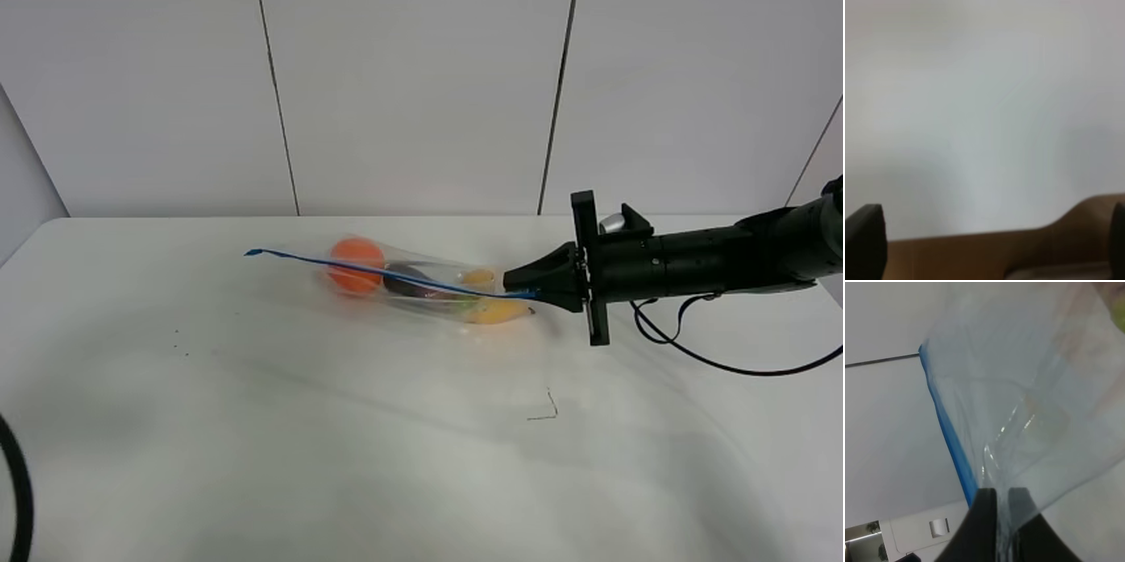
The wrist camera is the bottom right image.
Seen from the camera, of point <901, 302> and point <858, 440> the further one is point <858, 440>.
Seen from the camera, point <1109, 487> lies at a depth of 0.325 meters.
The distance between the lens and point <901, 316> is 0.608 meters.
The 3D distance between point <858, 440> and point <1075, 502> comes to 0.488 meters.
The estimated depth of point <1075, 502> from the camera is 0.398 meters.
